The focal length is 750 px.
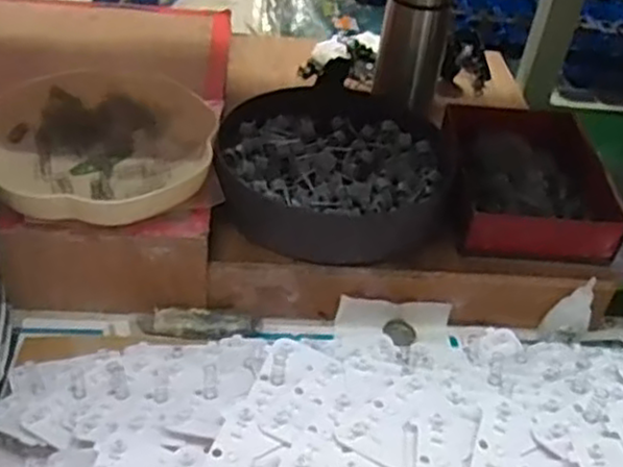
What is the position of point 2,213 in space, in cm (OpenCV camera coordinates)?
(-24.3, -1.6, 58.1)

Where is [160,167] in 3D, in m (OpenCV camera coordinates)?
(-0.130, -0.057, 0.642)

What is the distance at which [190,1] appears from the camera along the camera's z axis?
3.916ft

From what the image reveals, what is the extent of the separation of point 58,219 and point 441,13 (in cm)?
40.6

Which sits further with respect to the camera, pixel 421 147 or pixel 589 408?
pixel 421 147

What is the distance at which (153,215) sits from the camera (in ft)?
1.949

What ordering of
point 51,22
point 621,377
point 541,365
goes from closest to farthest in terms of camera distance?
1. point 621,377
2. point 541,365
3. point 51,22

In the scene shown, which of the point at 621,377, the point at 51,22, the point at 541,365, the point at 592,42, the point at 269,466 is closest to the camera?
the point at 269,466

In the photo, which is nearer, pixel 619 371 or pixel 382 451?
pixel 382 451

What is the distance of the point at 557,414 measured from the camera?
46.9 cm

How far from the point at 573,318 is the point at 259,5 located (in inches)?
28.85

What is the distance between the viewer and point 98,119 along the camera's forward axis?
2.205ft

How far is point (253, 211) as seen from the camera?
2.035 feet

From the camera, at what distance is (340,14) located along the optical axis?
1177 millimetres

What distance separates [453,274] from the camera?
2.122ft

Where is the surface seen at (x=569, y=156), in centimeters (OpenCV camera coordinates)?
(24.6, -7.3, 72.8)

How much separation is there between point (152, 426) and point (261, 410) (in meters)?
0.070

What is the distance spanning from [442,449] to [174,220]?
0.283 m

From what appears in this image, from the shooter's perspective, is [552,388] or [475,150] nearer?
[552,388]

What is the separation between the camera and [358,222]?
633 mm

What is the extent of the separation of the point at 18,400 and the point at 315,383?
21.3cm

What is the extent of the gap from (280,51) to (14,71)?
32.1 centimetres

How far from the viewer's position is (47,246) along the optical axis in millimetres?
593
